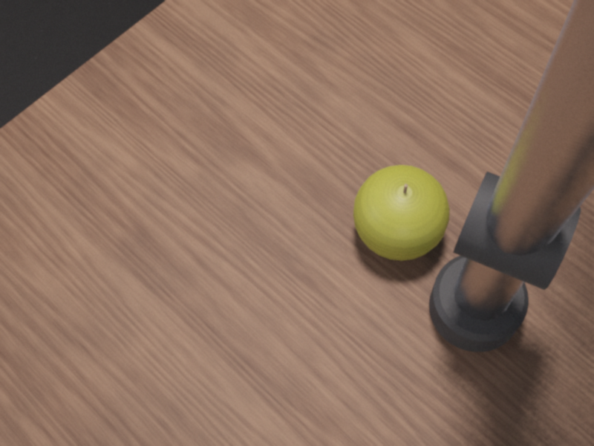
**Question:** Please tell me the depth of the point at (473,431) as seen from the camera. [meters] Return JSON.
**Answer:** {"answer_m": 0.534}

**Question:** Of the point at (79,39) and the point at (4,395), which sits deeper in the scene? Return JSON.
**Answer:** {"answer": "point at (79,39)"}

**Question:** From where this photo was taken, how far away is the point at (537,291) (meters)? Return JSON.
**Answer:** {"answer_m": 0.577}

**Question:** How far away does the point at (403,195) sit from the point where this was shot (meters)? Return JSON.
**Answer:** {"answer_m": 0.542}

